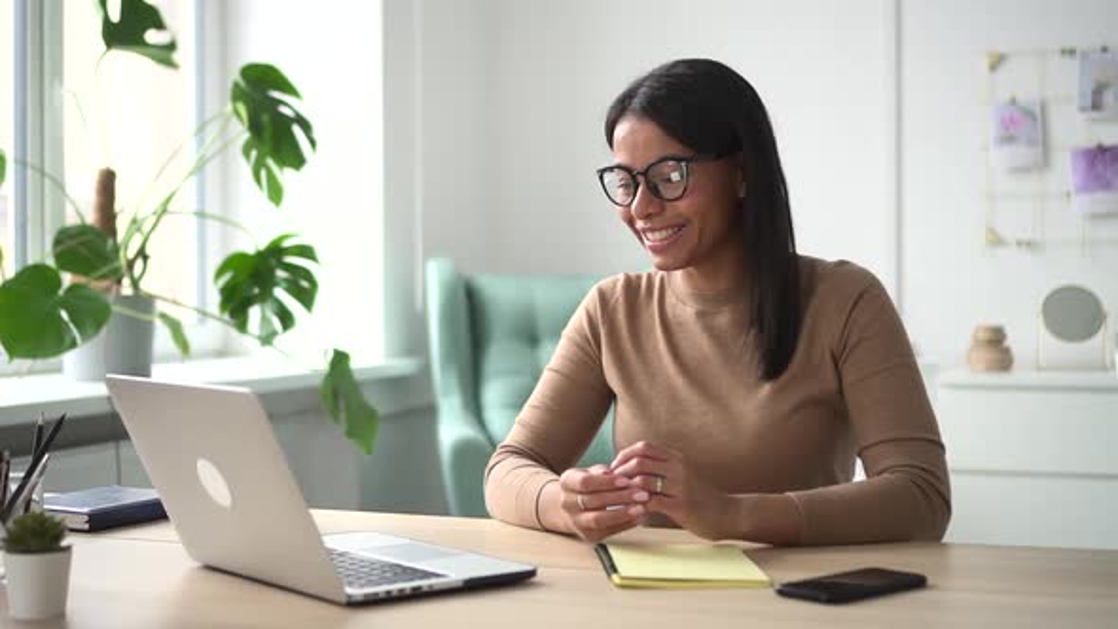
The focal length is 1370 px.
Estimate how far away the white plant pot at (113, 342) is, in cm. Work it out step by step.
Opposite edges: (62, 359), (152, 358)
Physical size across the line of sight ≈ 15.7 cm
Size in pixels = √((152 - 62)² + (359 - 358)²) = 90 px
Depth = focal length · physical size / size in pixels = 1370 · 15.7 / 90 = 239.0 cm
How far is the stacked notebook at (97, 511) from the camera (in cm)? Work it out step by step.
Opposite edges: (46, 511), (159, 498)
Physical size across the line of sight ≈ 15.4 cm
Size in pixels = √((159 - 46)² + (511 - 498)²) = 114 px
Depth = focal length · physical size / size in pixels = 1370 · 15.4 / 114 = 185.1 cm
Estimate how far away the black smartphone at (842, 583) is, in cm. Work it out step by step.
Opposite edges: (787, 598), (921, 574)
Physical size across the line of sight ≈ 14.0 cm
Size in pixels = √((921 - 787)² + (598 - 574)²) = 136 px
Depth = focal length · physical size / size in pixels = 1370 · 14.0 / 136 = 141.0 cm
